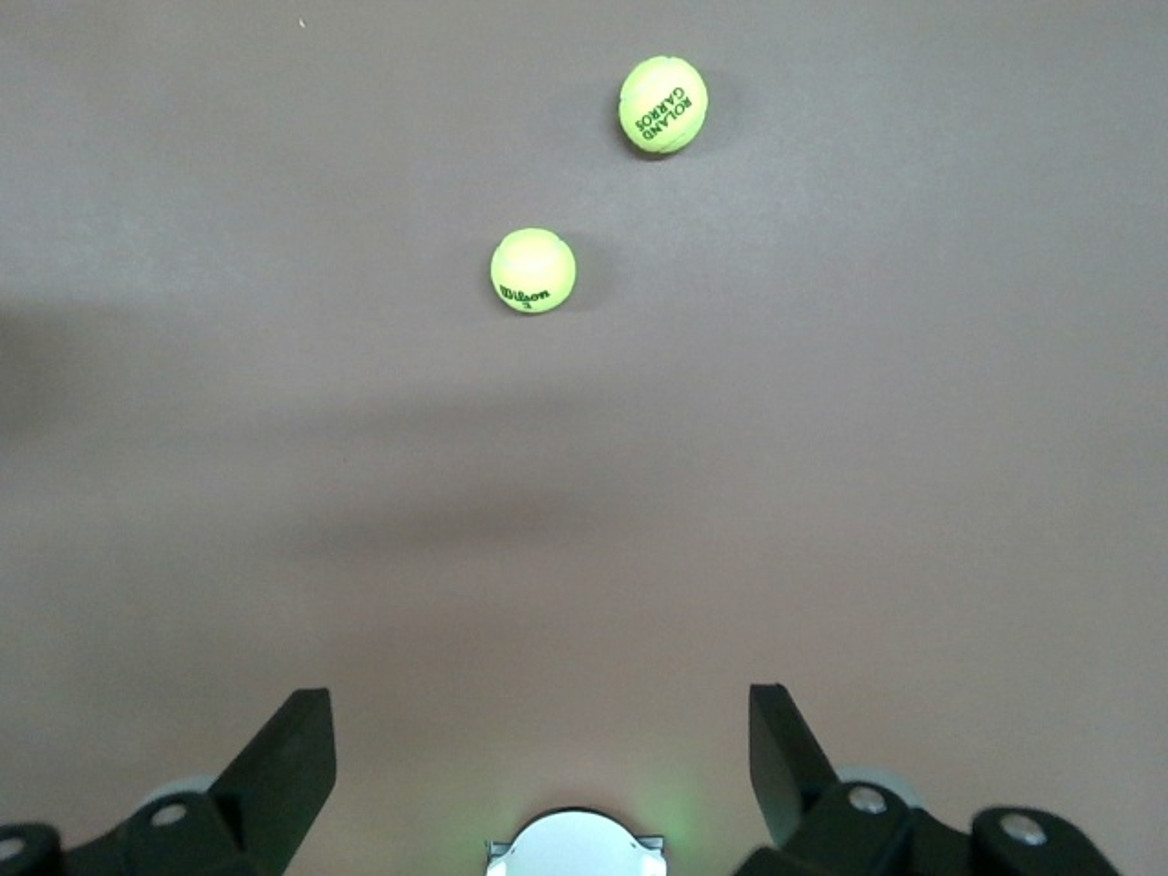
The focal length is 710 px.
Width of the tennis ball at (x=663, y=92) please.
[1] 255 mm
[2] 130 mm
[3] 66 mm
3
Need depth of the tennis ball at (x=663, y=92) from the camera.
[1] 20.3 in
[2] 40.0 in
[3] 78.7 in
1
